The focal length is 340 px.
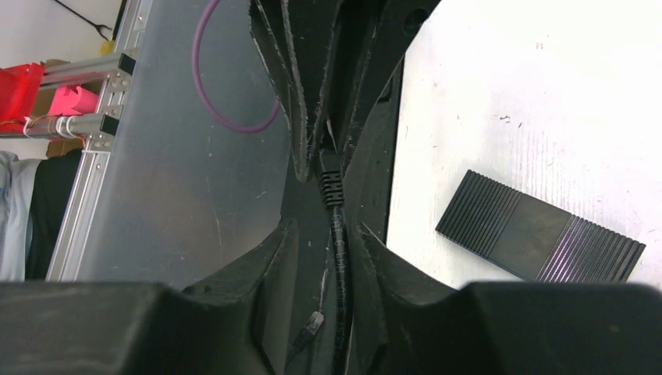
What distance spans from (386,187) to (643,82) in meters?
0.246

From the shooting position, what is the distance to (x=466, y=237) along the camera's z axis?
30.2 cm

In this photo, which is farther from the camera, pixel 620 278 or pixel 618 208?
pixel 618 208

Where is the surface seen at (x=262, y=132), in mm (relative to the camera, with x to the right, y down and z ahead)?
(-89, -74, 461)

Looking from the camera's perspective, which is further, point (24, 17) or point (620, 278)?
point (24, 17)

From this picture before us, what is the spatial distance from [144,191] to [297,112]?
48.3cm

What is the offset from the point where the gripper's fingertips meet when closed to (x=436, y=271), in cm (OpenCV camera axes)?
(10.8, 6.4, 18.0)

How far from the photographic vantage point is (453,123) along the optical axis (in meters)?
0.358

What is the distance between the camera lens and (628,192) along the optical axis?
282mm

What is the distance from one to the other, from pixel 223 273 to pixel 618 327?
0.079m

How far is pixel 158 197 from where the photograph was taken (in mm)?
516

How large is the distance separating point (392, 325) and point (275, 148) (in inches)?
16.07

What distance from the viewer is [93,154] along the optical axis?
0.615m

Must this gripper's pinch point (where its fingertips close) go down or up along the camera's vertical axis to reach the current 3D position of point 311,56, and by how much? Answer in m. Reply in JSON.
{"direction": "up", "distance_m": 0.061}

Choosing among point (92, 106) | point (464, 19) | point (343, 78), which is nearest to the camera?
point (343, 78)

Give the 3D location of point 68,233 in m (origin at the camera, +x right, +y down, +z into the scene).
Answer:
(-0.460, 0.083, 0.592)

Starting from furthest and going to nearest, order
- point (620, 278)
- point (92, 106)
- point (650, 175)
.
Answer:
point (92, 106)
point (650, 175)
point (620, 278)

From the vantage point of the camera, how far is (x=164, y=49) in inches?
23.77

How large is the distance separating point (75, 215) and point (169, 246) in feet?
0.825

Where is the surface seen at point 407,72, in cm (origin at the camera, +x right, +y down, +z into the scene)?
(9.2, -13.4, 39.5)

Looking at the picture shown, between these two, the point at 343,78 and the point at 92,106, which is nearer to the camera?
the point at 343,78

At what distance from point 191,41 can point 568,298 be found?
0.656m

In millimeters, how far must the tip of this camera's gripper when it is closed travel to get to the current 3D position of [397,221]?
222

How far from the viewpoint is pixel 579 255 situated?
264 mm

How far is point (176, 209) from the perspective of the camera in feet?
1.620

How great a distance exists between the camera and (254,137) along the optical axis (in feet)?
1.524

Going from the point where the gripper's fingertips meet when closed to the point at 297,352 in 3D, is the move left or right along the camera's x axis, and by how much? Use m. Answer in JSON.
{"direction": "left", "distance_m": 0.030}
